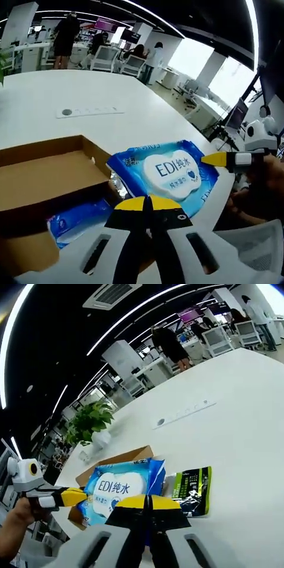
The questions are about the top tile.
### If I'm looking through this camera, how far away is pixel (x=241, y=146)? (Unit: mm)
around 646 mm

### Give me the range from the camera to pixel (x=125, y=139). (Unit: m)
around 0.42 m

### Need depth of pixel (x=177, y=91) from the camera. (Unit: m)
around 4.71 m

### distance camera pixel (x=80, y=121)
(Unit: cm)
around 39 cm

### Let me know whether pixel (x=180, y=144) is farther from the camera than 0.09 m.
yes

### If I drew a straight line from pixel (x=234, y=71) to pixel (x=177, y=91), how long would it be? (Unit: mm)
around 2571 mm

